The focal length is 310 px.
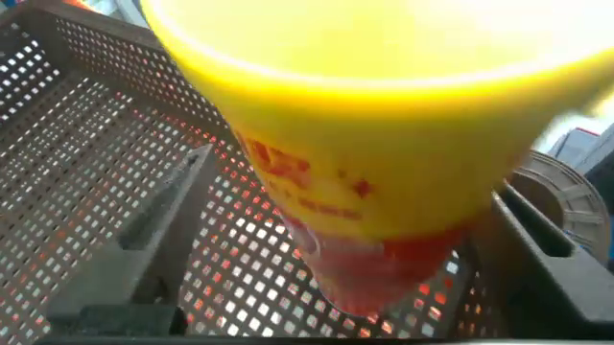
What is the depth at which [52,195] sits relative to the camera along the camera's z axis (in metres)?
0.31

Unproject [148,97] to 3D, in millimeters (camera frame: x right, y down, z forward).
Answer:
(-174, -87, 342)

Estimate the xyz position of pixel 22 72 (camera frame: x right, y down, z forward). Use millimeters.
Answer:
(-332, -122, 362)

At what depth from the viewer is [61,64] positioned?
38.4 centimetres

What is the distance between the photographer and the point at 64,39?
35.0 cm

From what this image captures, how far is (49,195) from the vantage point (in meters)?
0.31

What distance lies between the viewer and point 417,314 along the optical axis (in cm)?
21.7

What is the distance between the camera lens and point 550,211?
16.3cm

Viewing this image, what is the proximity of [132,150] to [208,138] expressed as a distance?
0.08m

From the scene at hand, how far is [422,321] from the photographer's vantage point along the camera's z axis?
21.5 cm

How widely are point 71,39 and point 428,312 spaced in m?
0.44

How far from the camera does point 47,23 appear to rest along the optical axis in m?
0.34

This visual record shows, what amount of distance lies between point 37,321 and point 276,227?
0.675 feet

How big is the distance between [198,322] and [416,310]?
0.16 m

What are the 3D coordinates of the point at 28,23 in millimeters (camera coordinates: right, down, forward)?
(-311, -172, 347)

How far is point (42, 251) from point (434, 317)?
339mm

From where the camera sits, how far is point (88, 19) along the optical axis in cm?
31.4
